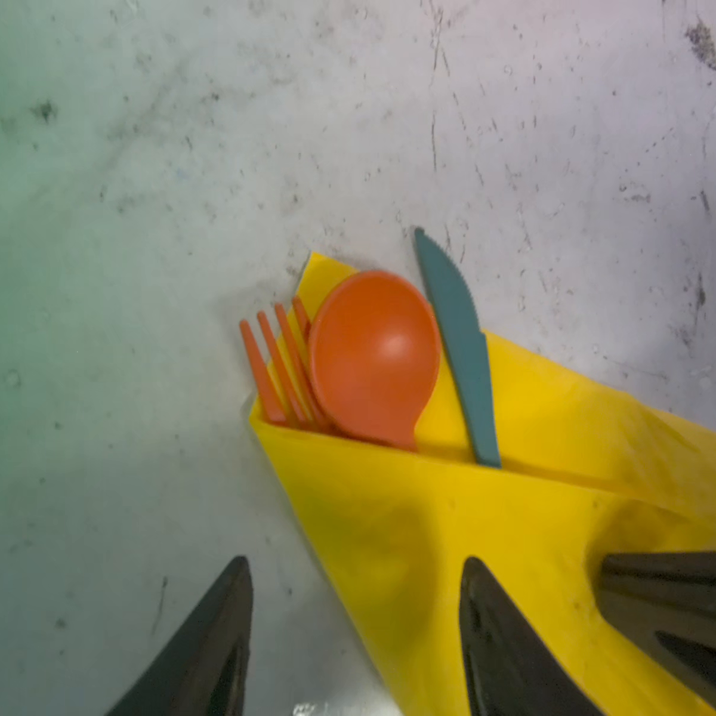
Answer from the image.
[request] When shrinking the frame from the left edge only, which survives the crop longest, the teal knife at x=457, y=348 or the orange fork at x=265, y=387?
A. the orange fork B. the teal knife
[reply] B
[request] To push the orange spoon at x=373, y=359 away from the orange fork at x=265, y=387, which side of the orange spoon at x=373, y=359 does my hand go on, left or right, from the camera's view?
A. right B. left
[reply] B
